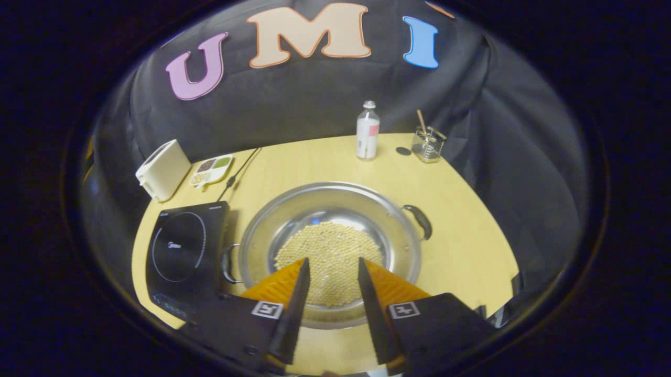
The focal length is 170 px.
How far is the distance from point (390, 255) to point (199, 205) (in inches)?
16.51

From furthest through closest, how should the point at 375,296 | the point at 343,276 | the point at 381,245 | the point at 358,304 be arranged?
1. the point at 381,245
2. the point at 343,276
3. the point at 358,304
4. the point at 375,296

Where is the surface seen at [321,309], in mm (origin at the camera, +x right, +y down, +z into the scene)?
(-23, 206, 203)

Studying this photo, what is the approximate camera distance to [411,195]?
381 mm

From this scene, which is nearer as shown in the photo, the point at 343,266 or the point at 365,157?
the point at 343,266

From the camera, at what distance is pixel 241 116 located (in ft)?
1.456

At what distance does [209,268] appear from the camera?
0.196 m

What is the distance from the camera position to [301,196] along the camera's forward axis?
29.9cm

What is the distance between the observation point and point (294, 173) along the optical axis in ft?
1.484

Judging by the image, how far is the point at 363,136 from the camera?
42.2 centimetres

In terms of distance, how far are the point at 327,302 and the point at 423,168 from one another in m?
0.459

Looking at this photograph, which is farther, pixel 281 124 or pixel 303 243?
pixel 281 124

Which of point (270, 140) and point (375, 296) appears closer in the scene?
point (375, 296)

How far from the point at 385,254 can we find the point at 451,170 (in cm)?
38.8

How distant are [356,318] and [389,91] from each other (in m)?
0.670

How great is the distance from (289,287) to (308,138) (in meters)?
0.573

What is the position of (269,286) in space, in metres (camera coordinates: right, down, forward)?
(-0.045, 0.071, 0.090)

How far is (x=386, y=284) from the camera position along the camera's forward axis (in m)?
0.096

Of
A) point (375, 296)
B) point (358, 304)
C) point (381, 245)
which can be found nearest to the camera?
point (375, 296)

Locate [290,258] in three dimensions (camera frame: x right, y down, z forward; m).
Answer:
(-0.082, 0.135, 0.273)

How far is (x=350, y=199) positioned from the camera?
312 mm

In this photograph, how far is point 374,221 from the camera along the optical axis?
0.302 meters

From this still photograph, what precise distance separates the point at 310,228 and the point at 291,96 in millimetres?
443
